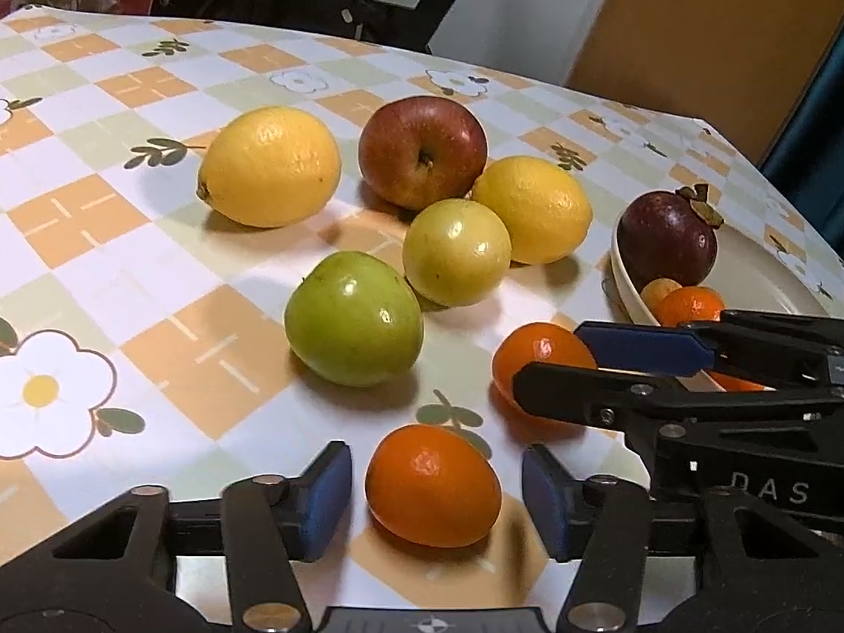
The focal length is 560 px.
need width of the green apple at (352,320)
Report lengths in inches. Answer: I'd estimate 1.7 in.
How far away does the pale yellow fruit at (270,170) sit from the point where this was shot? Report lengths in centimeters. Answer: Looks like 20.1 cm.
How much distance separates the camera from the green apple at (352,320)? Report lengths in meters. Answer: 0.168 m.
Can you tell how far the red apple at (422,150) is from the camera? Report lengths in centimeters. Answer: 24.8 cm.
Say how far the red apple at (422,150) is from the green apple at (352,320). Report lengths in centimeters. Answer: roughly 11.3 cm
